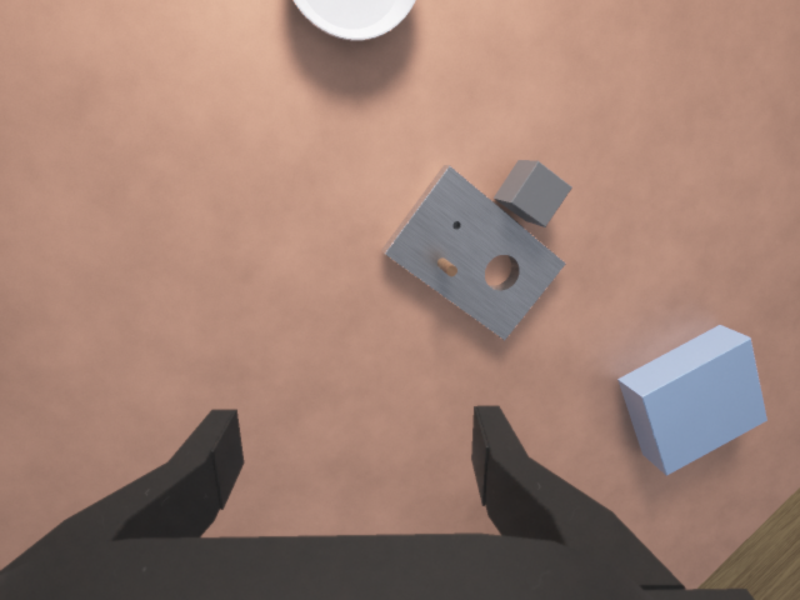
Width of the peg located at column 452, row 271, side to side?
9 millimeters
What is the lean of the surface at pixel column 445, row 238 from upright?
90 deg
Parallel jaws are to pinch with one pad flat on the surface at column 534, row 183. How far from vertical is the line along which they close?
1 deg
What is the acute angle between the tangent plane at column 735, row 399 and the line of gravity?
90 deg
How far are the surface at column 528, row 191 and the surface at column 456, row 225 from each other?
62 millimeters
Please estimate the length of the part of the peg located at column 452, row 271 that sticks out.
27 millimeters
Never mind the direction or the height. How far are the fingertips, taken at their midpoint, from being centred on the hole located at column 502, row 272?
156 millimeters
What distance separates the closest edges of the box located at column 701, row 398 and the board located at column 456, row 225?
138 millimeters
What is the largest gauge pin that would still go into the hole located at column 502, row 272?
31 millimeters
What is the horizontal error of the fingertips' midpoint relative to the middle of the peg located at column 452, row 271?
103 millimeters
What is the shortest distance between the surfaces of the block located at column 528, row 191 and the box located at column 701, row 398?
194 millimeters
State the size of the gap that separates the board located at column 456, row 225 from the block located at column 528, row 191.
5 millimeters
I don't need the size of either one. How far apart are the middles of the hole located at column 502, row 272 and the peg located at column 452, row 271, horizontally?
53 millimeters
